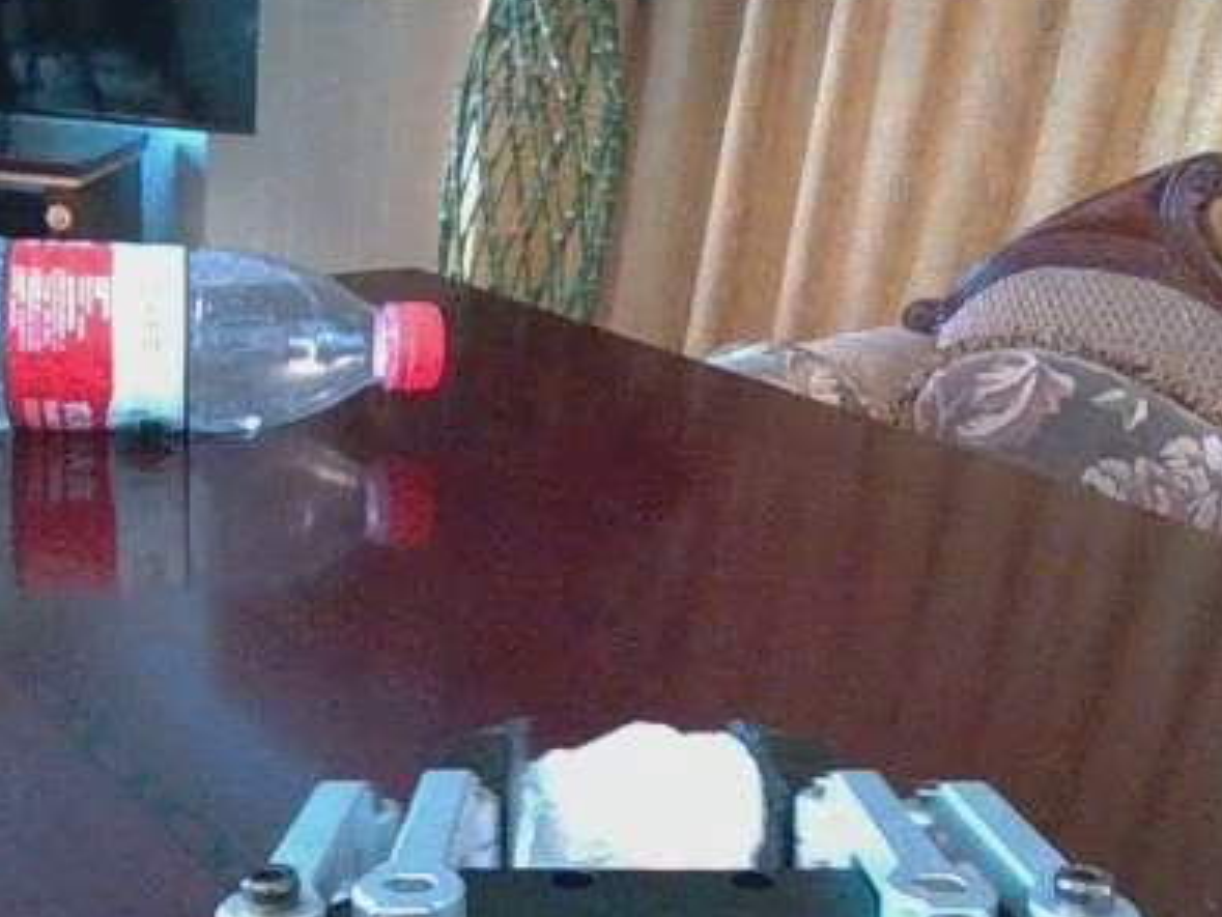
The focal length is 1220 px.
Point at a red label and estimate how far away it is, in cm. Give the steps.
Pixel: (60, 281)
Endpoints: (60, 244), (60, 427)
Span in the image = 427 - 244 = 183 px
True span ~ 6.0 cm
Depth = focal length * true span / span in the image = 1220 * 6.0 / 183 = 40.0 cm
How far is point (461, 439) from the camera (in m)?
0.457
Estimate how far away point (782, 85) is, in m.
2.412
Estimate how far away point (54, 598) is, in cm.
31.4
